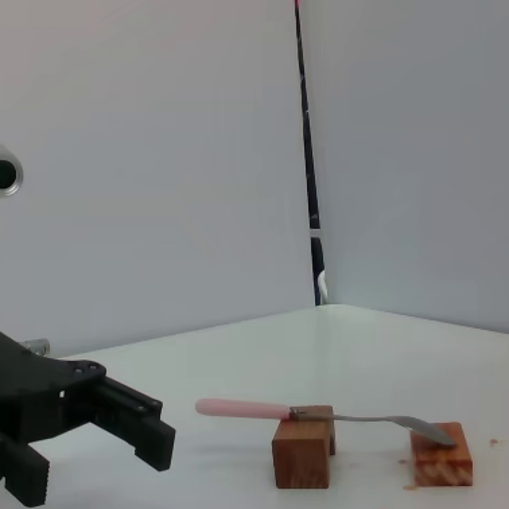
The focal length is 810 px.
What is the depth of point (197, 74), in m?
0.882
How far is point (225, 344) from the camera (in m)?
0.848
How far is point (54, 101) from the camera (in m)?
0.831
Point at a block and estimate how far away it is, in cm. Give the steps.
Position in the image: (440, 465)
Edges: (413, 458), (468, 453)
Apparent size = √((468 − 413)² + (458 − 453)²) = 55 px
Physical size ≈ 2.9 cm
Distance = focal length × physical size / apparent size = 810 × 2.9 / 55 = 42.7 cm
